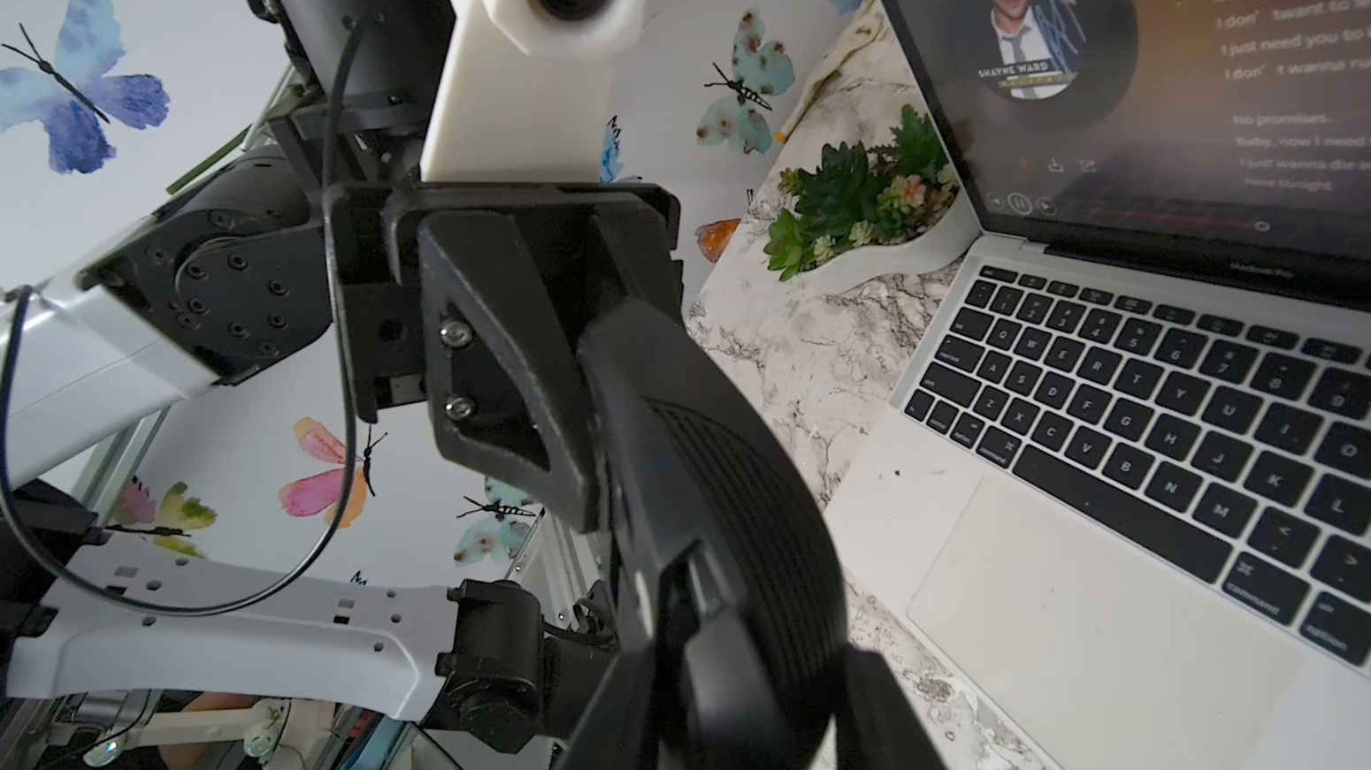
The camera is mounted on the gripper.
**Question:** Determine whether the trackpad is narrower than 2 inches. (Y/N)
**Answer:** N

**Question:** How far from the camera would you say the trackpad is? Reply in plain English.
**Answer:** 9.3 inches from the camera.

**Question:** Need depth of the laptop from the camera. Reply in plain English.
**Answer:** About 9.5 inches from the camera.

